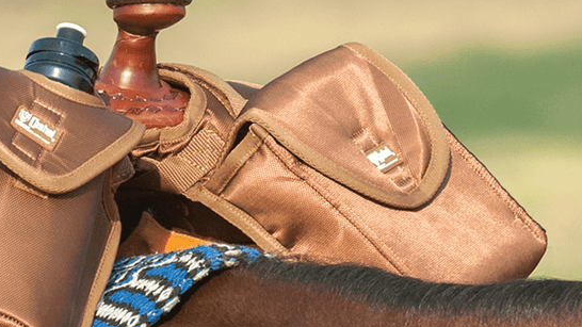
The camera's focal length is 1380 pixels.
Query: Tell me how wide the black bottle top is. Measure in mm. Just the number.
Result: 52
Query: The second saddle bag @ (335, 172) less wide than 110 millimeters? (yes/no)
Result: No
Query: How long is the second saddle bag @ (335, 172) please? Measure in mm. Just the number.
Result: 313
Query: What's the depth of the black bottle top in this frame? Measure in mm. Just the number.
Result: 1023
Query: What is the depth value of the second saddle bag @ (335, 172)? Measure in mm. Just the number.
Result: 1034
